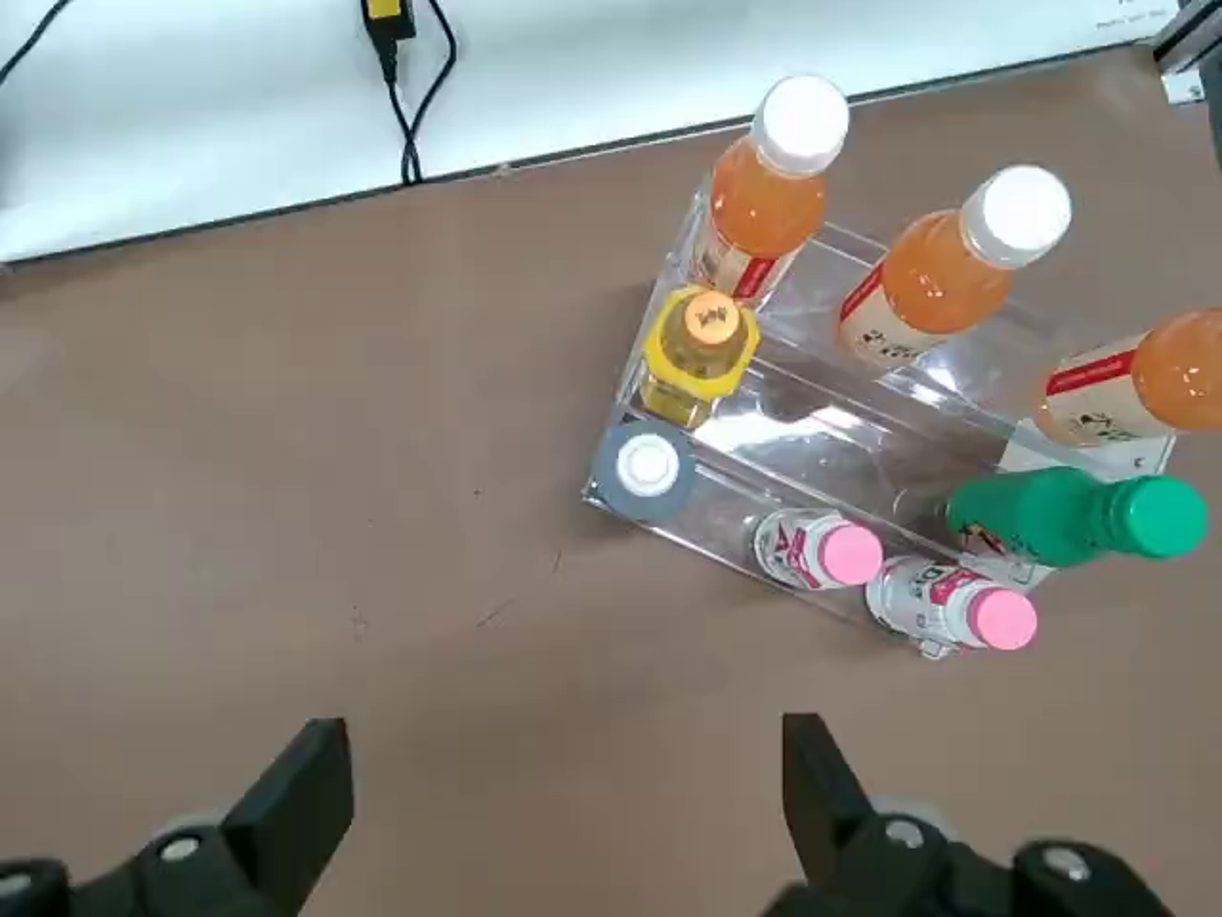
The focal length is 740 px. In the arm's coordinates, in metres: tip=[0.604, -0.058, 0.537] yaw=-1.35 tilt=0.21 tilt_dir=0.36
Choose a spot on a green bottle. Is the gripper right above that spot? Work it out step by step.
Green bottle: at (1054, 516)
Going straight down, the gripper lands at: (624, 573)
Error right in the image ≈ 0.272 m
Error up in the image ≈ 0.046 m
Image right, in the arm's axes = (cos(yaw), sin(yaw)) = (cos(-1.35), sin(-1.35)) = (0.219, -0.976)
Image up, in the arm's axes = (-sin(yaw), cos(yaw)) = (0.976, 0.219)
Move = error right · image right + error up · image up = 0.272 · (0.219, -0.976) + 0.046 · (0.976, 0.219) = (0.104, -0.255) m
Goal = tip + move = (0.604, -0.058) + (0.104, -0.255) = (0.708, -0.313) m
Length of the move = √(0.104² + (-0.255)²) = 0.275 m
Lined up (within 0.02 m)? 0.275 ≥ 0.02, so no
